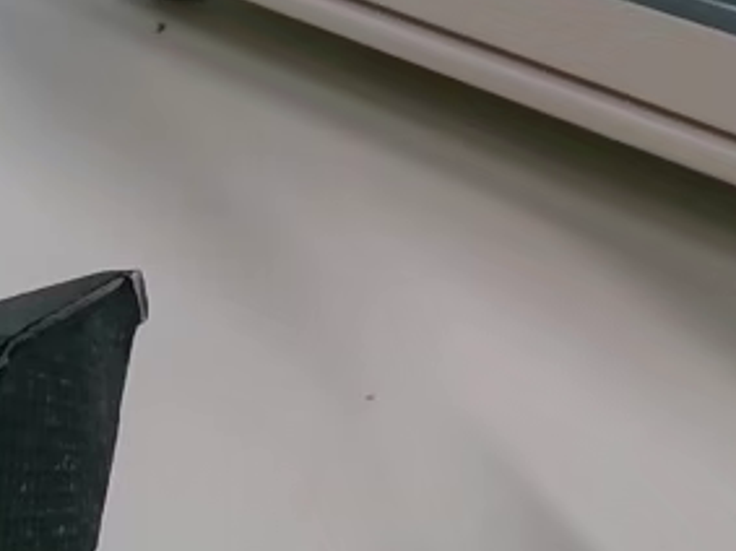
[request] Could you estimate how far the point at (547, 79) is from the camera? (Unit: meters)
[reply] That's 0.221 m.
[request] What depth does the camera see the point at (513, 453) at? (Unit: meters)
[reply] 0.157 m, roughly.
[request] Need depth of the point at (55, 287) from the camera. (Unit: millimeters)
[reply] Approximately 95 mm.
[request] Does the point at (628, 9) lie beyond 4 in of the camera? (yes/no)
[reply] yes
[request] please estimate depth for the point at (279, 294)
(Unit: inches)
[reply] That's 7.7 in.
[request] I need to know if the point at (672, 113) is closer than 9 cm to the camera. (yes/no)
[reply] no
